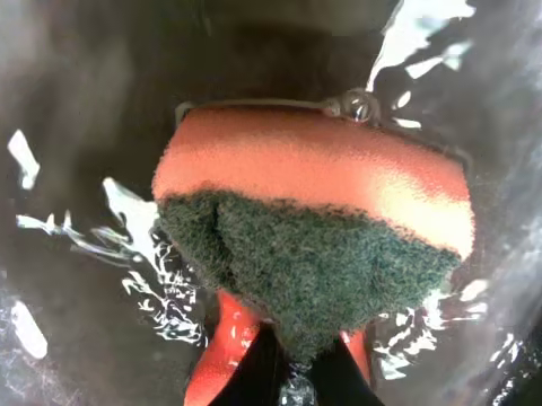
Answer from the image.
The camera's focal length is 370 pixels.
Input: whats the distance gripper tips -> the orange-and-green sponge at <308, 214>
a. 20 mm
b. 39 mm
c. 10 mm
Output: b. 39 mm
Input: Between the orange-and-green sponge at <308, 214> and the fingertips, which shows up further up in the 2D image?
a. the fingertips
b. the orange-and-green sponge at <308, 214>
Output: b. the orange-and-green sponge at <308, 214>
